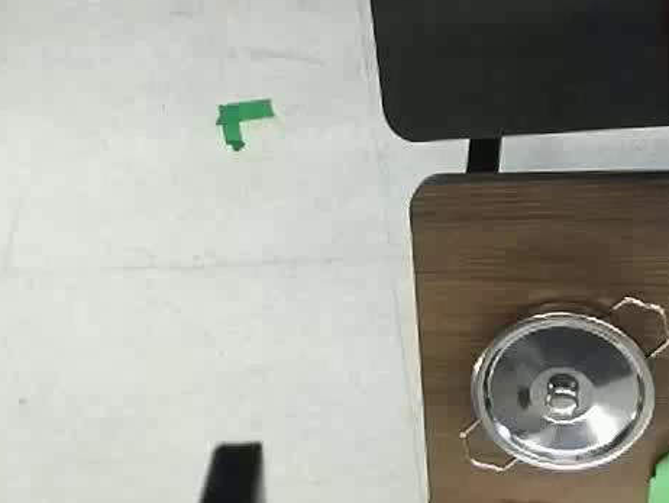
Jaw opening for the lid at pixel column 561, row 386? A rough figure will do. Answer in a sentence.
Edge to edge, the lid at pixel column 561, row 386 spans 10 centimeters.
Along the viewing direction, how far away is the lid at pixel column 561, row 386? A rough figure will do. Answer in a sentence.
In camera coordinates, the lid at pixel column 561, row 386 has a depth of 61 centimeters.
